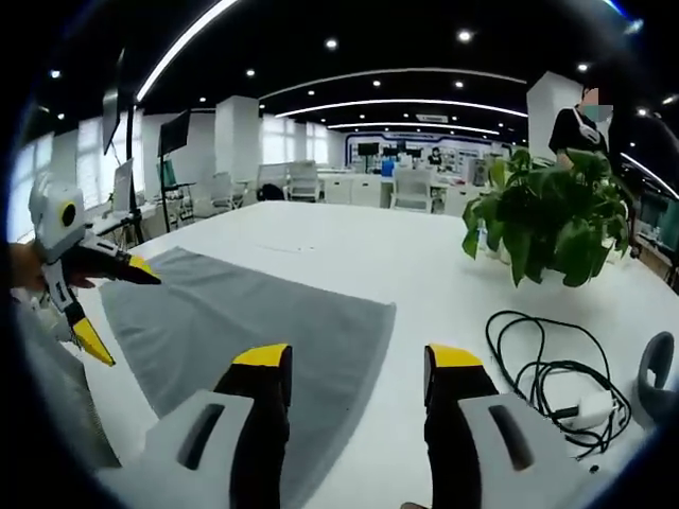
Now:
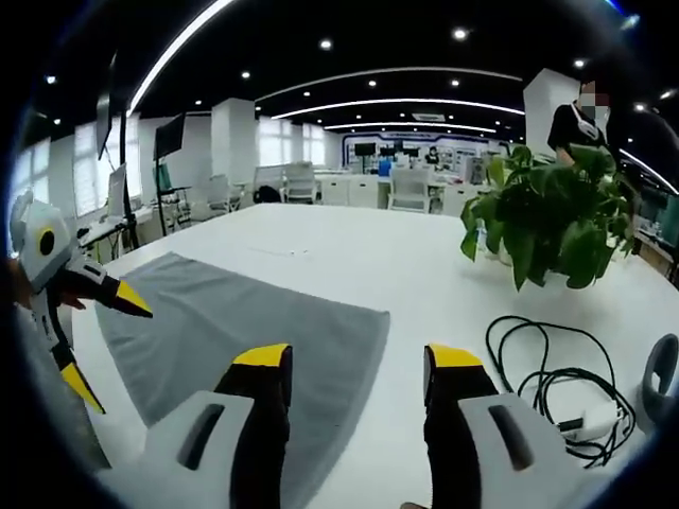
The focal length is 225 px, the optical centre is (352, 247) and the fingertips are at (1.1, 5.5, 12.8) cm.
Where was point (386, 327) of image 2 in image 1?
[391, 319]
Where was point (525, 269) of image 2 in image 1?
[523, 266]
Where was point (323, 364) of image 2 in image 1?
[330, 354]
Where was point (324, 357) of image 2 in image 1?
[331, 348]
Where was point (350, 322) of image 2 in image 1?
[357, 315]
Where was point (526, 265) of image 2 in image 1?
[523, 261]
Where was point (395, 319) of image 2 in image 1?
[399, 312]
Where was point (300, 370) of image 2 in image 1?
[308, 363]
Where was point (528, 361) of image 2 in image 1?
[526, 352]
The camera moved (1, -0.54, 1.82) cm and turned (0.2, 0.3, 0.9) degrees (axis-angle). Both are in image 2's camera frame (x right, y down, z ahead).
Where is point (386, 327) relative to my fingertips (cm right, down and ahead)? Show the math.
Same point in image 1: (391, 319)
Lens distortion: small
With the camera's turn undone = (391, 319) rotated by (-0.2, -0.3, -0.9) degrees = (391, 319)
Shift in y = 319 − 327 = -8 px, too small to triangulate
Depth by eye ≈ 30.7 cm
Right of the camera ≈ 4.9 cm
Down from the camera ≈ 11.5 cm
From the fingertips = (right, down, depth) − fingertips = (4.9, 11.5, 30.7) − (1.1, 5.5, 12.8) = (3.8, 6.0, 17.9) cm
Between the fingers? no
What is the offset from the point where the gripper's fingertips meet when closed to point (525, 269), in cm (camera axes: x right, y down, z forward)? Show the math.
Same point in image 1: (523, 266)
Lens distortion: too large to triangulate
Depth by eye ≈ 24.5 cm
Right of the camera ≈ 24.3 cm
Down from the camera ≈ 3.1 cm
From the fingertips = (right, down, depth) − fingertips = (24.3, 3.1, 24.5) − (1.1, 5.5, 12.8) = (23.2, -2.4, 11.7) cm
Between the fingers? no
